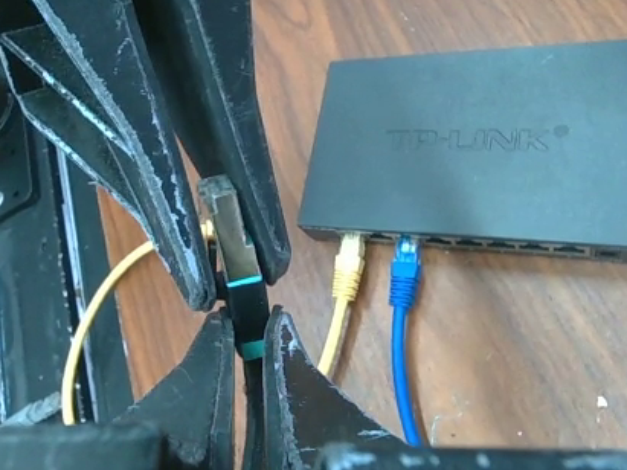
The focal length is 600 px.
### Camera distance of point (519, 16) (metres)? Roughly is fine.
Approximately 0.34m.

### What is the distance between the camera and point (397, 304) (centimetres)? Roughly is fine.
Approximately 30cm.

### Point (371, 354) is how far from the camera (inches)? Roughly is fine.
Approximately 12in.

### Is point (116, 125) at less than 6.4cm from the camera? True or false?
False.

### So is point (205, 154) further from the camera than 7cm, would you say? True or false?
True.

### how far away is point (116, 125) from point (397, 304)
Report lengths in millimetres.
Approximately 196mm.

